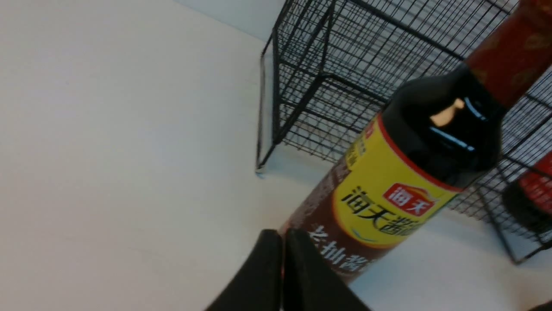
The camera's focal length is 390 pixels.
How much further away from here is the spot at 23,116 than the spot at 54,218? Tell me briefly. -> The spot at 23,116 sits 41 millimeters further back.
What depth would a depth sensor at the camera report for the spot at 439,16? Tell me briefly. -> The depth is 552 millimeters.
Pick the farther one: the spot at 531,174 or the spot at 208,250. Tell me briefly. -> The farther one is the spot at 531,174.
